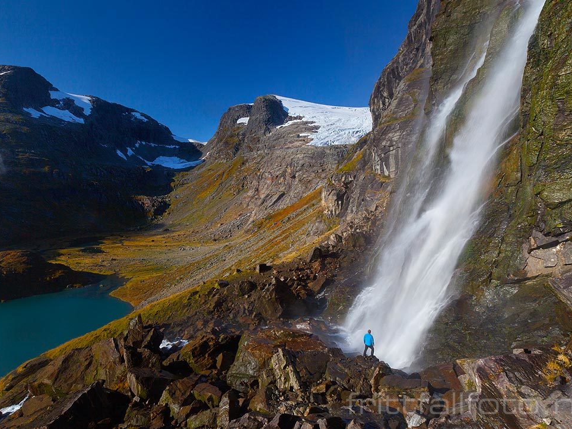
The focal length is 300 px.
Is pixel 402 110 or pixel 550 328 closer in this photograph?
pixel 550 328

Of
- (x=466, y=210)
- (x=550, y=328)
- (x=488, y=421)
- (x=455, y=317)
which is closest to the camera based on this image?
(x=488, y=421)

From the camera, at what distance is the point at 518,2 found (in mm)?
32364

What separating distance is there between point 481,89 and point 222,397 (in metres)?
36.7

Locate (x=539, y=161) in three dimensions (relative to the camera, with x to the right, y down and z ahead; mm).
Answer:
(16164, -3418, 19668)

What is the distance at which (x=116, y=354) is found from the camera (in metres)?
26.2

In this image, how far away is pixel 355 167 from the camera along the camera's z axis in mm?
71700

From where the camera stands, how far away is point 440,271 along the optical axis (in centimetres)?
2643

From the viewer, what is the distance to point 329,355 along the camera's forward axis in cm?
2215

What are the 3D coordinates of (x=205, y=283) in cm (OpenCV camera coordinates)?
(-1416, 1205, 5123)

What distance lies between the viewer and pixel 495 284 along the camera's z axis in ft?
70.5

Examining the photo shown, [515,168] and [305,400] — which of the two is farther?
[515,168]

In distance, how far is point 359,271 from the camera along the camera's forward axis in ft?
141

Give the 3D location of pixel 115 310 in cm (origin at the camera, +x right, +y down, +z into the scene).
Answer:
(-4139, 2328, 6994)

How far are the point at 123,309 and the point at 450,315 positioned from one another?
72.2 m

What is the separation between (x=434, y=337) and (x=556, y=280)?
972 cm

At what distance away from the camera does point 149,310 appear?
47.4m

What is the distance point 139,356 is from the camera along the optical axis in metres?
25.9

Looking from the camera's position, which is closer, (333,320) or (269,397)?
(269,397)

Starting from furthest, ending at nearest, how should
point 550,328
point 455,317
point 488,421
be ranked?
point 455,317, point 550,328, point 488,421

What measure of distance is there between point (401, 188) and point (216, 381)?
37.5 m

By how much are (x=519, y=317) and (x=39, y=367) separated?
53.0 metres

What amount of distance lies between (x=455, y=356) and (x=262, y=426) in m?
14.3
